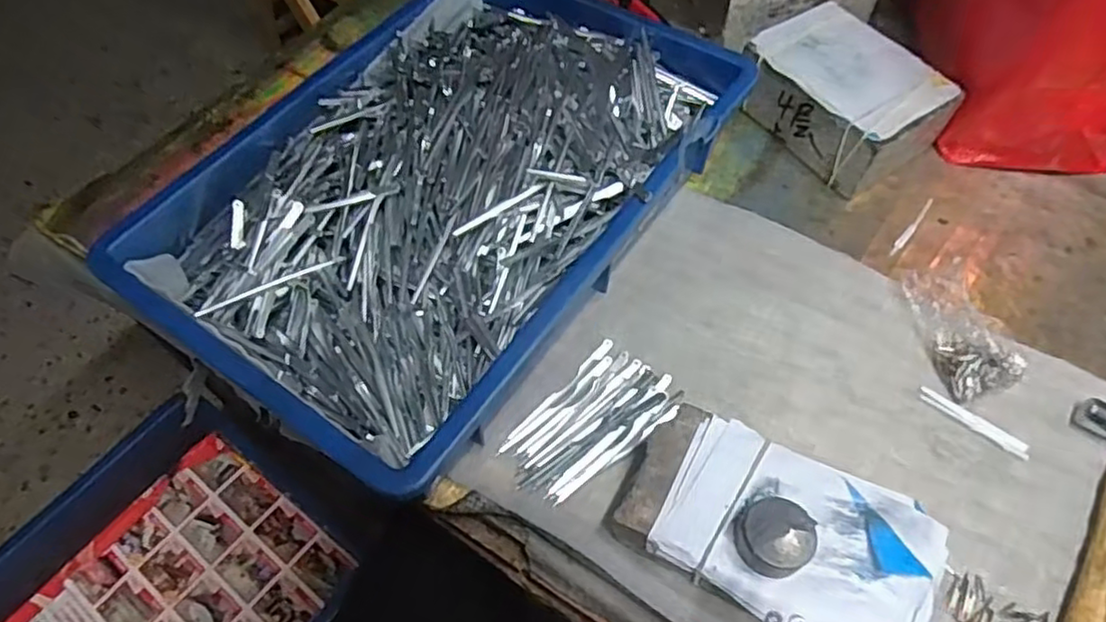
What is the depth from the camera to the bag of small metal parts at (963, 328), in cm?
47.2
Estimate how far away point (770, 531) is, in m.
0.357
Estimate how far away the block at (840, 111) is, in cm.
56.9
